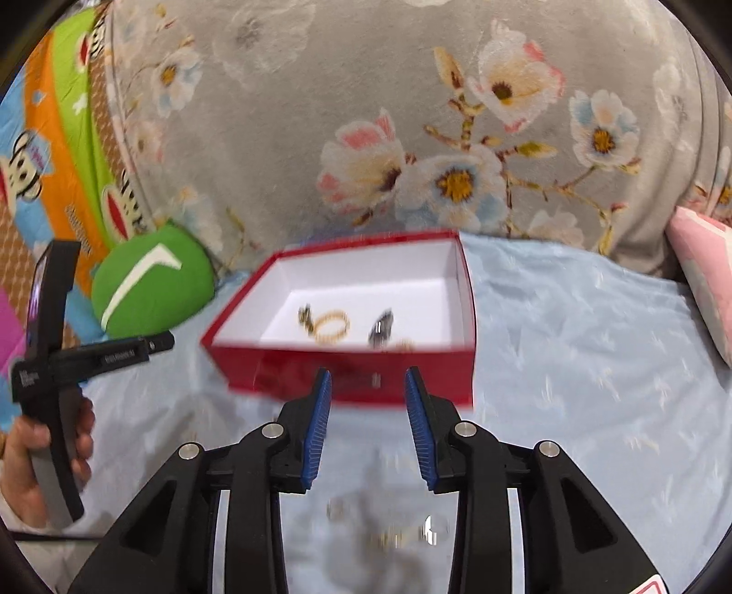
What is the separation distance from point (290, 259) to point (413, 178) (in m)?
0.266

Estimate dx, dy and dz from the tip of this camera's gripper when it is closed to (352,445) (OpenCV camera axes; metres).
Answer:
(-0.016, 0.104, 0.133)

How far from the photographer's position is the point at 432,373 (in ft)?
0.838

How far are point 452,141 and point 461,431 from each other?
1.526 ft

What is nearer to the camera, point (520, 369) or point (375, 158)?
point (520, 369)

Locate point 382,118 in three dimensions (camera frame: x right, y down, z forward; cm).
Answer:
(2.4, -31.2, 39.4)

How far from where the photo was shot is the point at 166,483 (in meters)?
0.048

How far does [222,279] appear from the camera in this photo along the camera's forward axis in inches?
27.30

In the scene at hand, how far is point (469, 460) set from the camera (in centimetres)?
6.4

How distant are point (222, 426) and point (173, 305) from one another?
401mm

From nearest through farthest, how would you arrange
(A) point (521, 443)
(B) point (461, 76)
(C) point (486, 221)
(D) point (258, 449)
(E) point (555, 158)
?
1. (D) point (258, 449)
2. (A) point (521, 443)
3. (B) point (461, 76)
4. (E) point (555, 158)
5. (C) point (486, 221)

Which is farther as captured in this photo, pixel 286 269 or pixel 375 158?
pixel 286 269

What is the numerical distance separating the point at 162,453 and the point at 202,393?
11.6cm

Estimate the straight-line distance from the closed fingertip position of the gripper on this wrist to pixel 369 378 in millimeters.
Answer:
148

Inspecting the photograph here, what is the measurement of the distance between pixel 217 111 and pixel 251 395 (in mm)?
527

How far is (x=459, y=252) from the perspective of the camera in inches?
15.22

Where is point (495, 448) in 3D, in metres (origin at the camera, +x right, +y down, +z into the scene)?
(0.036, 0.040, 0.067)

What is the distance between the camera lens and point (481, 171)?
0.426 metres

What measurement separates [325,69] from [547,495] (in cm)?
53.7

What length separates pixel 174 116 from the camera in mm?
403

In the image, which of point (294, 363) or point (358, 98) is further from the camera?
point (358, 98)

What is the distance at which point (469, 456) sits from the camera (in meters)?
0.066

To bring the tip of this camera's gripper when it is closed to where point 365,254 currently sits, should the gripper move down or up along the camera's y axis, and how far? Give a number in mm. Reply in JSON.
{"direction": "up", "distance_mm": 124}

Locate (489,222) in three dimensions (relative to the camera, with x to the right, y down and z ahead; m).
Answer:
(0.235, -0.165, 0.498)

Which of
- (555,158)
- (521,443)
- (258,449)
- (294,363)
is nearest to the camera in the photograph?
(258,449)

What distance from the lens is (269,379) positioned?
29.2cm

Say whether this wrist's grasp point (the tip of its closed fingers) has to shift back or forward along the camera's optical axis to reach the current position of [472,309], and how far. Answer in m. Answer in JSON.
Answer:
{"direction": "forward", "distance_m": 0.133}
